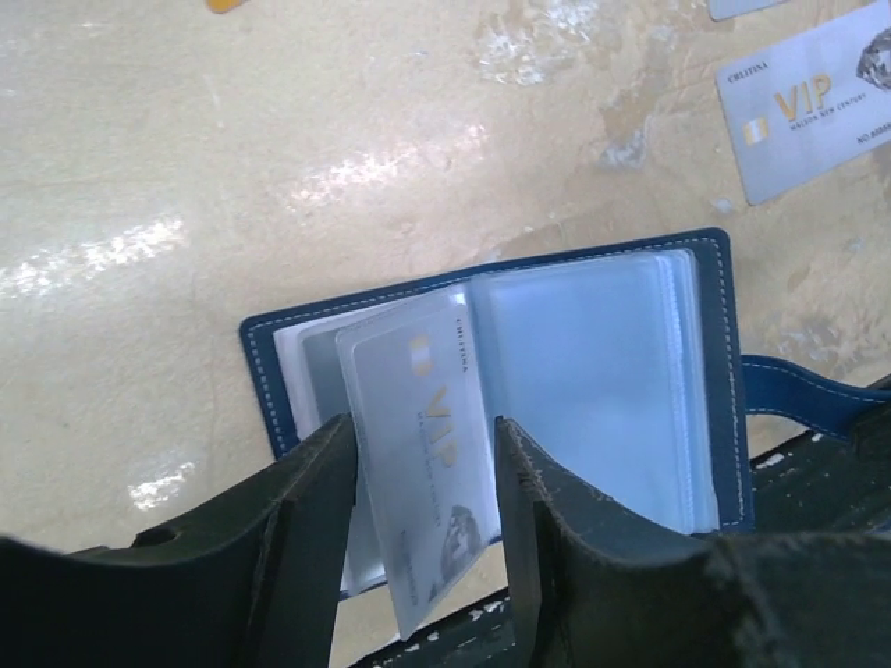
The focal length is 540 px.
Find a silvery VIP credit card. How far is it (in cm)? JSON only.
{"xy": [805, 100], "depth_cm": 21.1}
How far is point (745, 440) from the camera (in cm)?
17.5
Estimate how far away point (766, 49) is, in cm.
20.3
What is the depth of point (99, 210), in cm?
15.6
